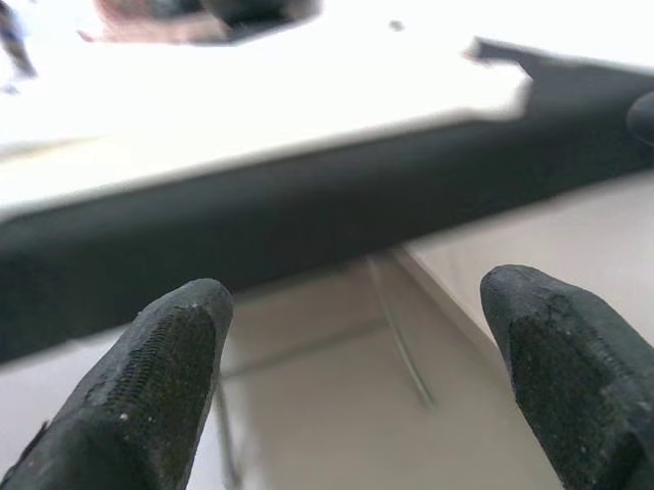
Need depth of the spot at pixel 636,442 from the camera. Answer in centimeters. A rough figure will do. 6cm
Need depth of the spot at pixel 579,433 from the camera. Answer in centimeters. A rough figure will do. 7cm
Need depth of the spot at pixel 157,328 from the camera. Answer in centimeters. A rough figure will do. 7cm
